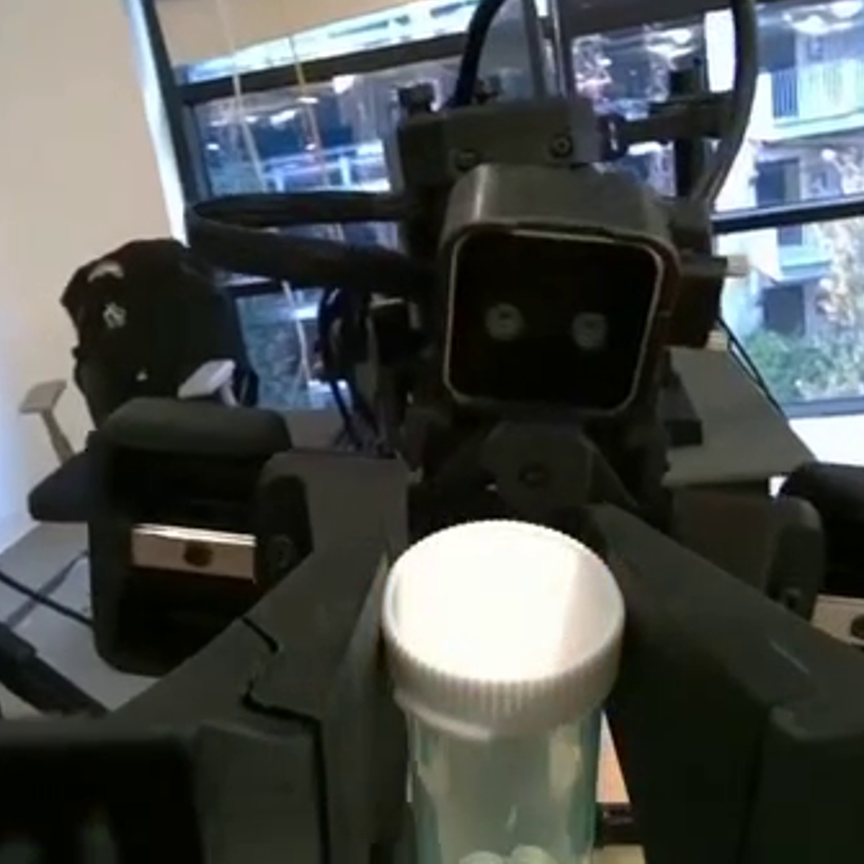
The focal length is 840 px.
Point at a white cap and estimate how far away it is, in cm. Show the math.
Location: (504, 615)
Endpoints: (502, 522), (502, 733)
Span in pixels = 733 − 522 = 211 px
True span ≈ 2.4 cm
Depth = focal length × true span ÷ span in pixels = 840 × 2.4 ÷ 211 = 9.6 cm
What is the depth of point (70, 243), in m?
3.307
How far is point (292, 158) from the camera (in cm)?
360.5
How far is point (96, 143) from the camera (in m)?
3.290
